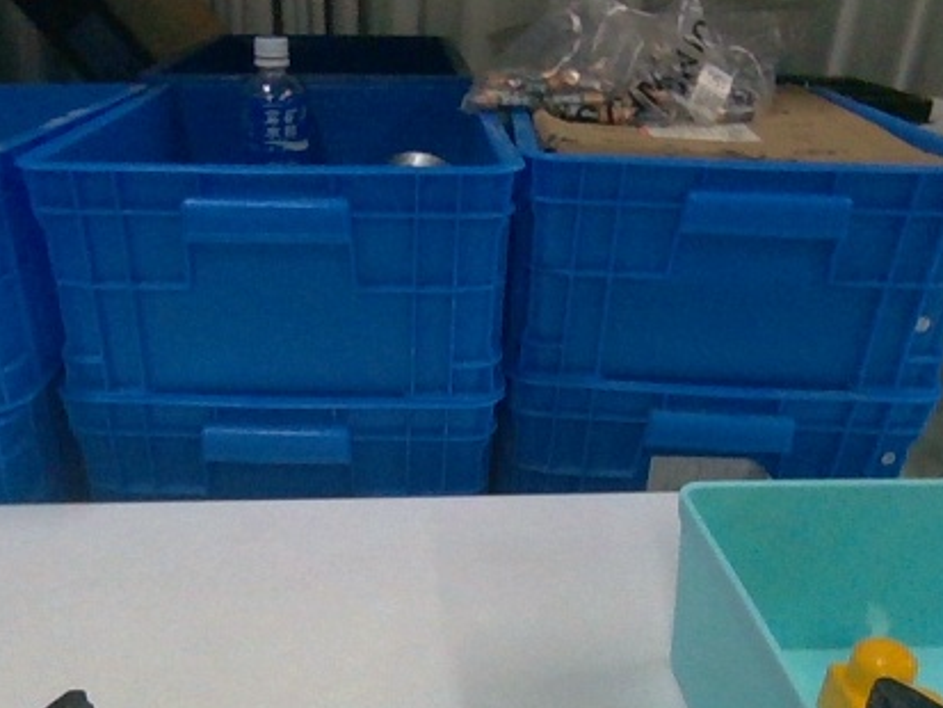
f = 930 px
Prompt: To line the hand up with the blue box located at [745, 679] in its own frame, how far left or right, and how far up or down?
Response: 5.1 inches right / 7.1 inches down

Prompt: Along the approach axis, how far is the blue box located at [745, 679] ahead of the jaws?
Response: about 7.9 inches

